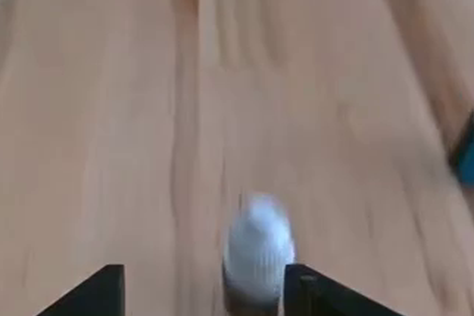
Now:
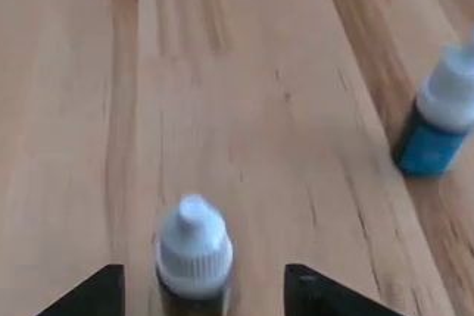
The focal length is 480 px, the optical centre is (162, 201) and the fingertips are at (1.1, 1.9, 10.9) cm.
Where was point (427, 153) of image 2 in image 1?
out of view
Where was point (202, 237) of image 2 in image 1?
[265, 237]
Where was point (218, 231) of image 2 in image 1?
[281, 232]
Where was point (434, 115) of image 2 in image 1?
out of view
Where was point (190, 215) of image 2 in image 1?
[258, 216]
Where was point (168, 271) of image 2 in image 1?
[235, 267]
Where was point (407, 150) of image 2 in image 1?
[464, 160]
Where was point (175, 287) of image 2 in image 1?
[241, 282]
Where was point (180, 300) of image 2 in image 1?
[244, 295]
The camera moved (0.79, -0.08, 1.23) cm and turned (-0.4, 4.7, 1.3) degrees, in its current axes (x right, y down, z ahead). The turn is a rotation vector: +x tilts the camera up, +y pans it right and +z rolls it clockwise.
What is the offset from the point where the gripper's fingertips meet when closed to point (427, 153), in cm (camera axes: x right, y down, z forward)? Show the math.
In image 1: out of view, so can't triangulate
Depth: about 14.6 cm
Right of the camera = (x - centre x) * depth / focal length = (427 - 162) * 14.6 / 480 = 8.1 cm
Down from the camera = (y - centre y) * depth / focal length = (153 - 201) * 14.6 / 480 = -1.5 cm
From the fingertips = (right, down, depth) - fingertips = (8.1, -1.5, 14.6) - (1.1, 1.9, 10.9) = (7.0, -3.4, 3.7) cm
Would the fingertips close on that exact spot? no
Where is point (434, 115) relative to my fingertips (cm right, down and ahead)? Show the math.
In image 1: out of view, so can't triangulate
Depth: about 13.6 cm
Right of the camera = (x - centre x) * depth / focal length = (434 - 162) * 13.6 / 480 = 7.7 cm
Down from the camera = (y - centre y) * depth / focal length = (115 - 201) * 13.6 / 480 = -2.4 cm
From the fingertips = (right, down, depth) - fingertips = (7.7, -2.4, 13.6) - (1.1, 1.9, 10.9) = (6.6, -4.3, 2.7) cm
Would the fingertips close on that exact spot? no
